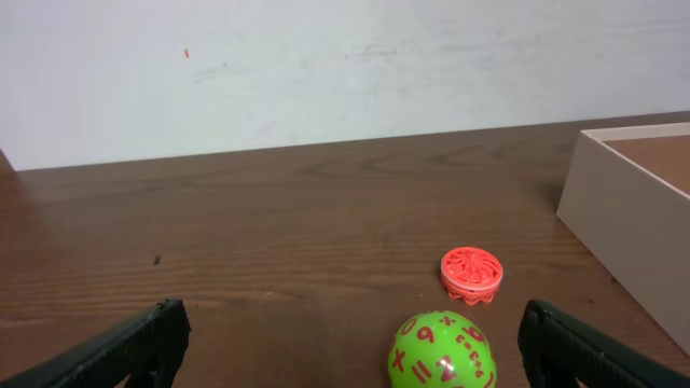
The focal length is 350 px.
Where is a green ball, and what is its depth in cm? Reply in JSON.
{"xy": [439, 354], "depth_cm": 19.8}
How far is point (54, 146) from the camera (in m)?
0.585
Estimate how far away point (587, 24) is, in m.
0.524
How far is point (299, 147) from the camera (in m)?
0.610
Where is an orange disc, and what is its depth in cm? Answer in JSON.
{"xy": [470, 267], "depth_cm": 30.5}
